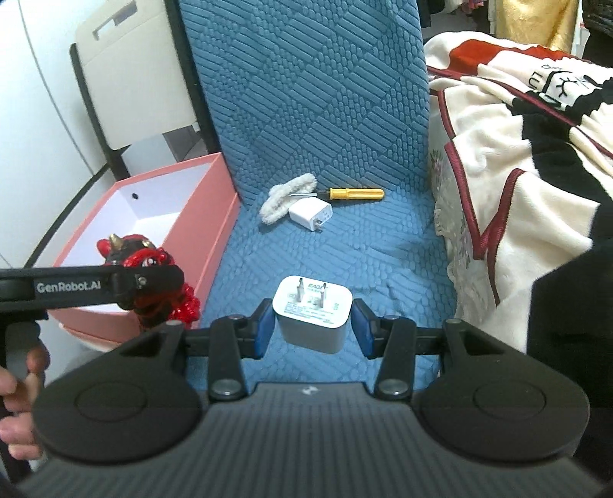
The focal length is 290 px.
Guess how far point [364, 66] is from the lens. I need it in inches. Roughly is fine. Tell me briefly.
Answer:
Along the camera's viewing axis, point [364, 66] is 14in out.
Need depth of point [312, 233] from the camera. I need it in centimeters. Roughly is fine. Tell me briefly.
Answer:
The distance from the camera to point [312, 233] is 45cm.
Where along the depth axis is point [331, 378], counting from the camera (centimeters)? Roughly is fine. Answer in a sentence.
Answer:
From where the picture was taken, point [331, 378] is about 29cm away.
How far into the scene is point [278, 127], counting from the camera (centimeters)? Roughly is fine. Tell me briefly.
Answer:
The camera is separated from point [278, 127] by 43cm.
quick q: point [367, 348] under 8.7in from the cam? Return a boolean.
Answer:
True
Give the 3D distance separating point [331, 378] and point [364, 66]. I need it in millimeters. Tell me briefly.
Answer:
Point [364, 66] lies at a distance from point [331, 378] of about 410mm.
